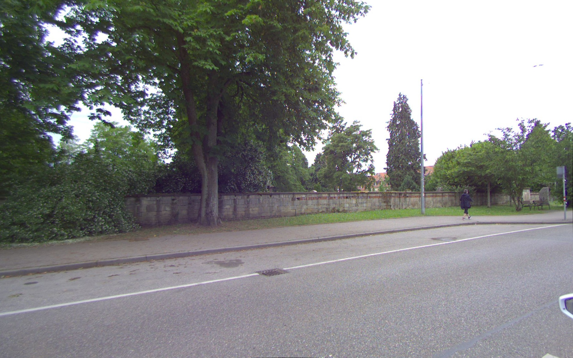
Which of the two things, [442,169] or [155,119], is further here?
[442,169]

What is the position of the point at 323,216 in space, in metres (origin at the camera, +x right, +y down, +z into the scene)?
(1.79, 1.74, 14.94)

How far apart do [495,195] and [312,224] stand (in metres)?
29.7

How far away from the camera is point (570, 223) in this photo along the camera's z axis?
542 inches

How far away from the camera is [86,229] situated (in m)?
9.93

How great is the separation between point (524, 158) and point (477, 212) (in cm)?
624

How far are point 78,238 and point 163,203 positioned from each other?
4.38m

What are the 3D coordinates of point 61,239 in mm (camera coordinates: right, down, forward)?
(-6853, 1680, 8861)

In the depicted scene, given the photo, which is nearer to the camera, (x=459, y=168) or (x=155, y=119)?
(x=155, y=119)

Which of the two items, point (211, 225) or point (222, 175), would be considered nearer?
point (211, 225)

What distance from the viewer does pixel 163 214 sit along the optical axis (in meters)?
13.2

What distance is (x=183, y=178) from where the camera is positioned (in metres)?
14.3

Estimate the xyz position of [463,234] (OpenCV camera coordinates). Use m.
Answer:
(6.36, 1.84, 10.69)

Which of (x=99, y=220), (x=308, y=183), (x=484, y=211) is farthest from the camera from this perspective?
(x=308, y=183)

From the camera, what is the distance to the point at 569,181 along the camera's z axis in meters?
26.8

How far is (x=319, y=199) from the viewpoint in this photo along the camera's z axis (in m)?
17.9

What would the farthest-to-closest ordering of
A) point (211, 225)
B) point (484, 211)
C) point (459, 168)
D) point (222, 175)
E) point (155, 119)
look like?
point (459, 168)
point (484, 211)
point (155, 119)
point (222, 175)
point (211, 225)

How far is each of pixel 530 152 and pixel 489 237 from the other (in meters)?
15.9

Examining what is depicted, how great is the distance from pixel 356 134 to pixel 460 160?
95.9ft

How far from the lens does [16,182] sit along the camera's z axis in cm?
998

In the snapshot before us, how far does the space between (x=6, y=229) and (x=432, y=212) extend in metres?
19.4

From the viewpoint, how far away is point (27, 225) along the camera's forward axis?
8609 mm

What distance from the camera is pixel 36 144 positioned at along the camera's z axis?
1542 cm
